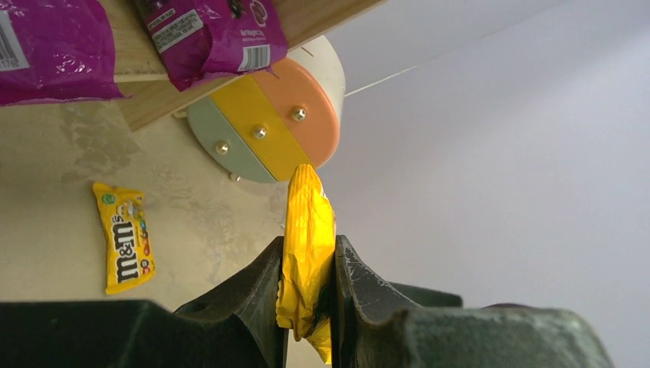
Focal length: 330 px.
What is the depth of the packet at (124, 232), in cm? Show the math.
True size ≈ 12.5 cm
Opposite edges: (119, 188), (131, 287)
Size in pixels = sqrt((131 - 119)^2 + (287 - 188)^2) = 100 px
Distance = focal length * true size / size in pixels = 330 * 12.5 / 100 = 41.2 cm
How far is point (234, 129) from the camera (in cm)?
52.3
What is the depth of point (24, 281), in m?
0.321
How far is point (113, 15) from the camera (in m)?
0.239
